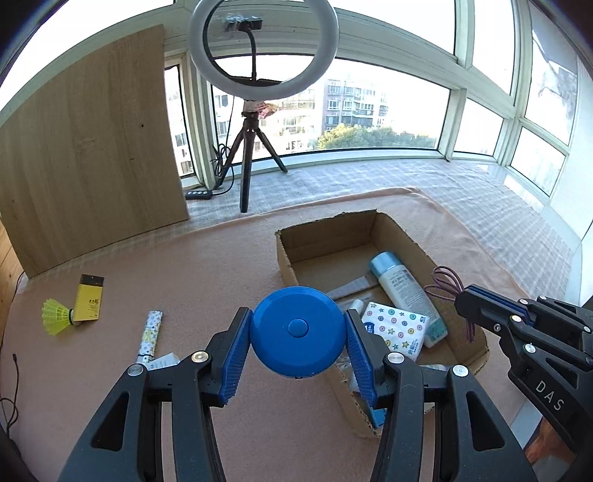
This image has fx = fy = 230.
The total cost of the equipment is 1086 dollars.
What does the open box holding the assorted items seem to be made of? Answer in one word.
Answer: Cardboard
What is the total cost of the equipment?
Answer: 1086 dollars
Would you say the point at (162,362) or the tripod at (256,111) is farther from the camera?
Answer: the tripod
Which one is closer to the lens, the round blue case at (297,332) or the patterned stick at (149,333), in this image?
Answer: the round blue case
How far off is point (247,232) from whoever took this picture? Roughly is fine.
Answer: 0.38 m
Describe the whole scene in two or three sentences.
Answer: A black gripper with blue pads holds a round blue object above a pinkish cloth, with an open box of assorted items beside it. A yellow shuttlecock and a few small things lie on the left near a wooden board. Behind them, a ring light on a stand faces a wide row of windows overlooking buildings and trees.
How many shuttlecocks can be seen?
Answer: There is one shuttlecock.
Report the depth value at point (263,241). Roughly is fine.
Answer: 0.36 m
